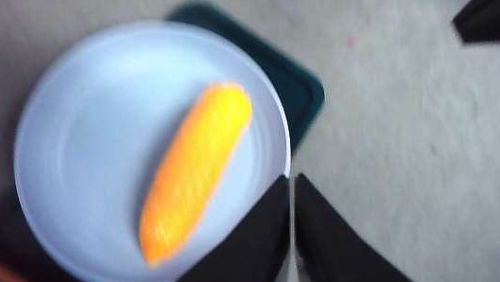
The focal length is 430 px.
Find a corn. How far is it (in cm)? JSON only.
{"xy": [193, 171], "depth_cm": 32.5}
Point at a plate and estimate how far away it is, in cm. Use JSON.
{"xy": [86, 139], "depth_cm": 34.5}
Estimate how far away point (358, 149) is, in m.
0.41
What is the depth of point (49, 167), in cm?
32.4
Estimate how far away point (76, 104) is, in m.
0.35
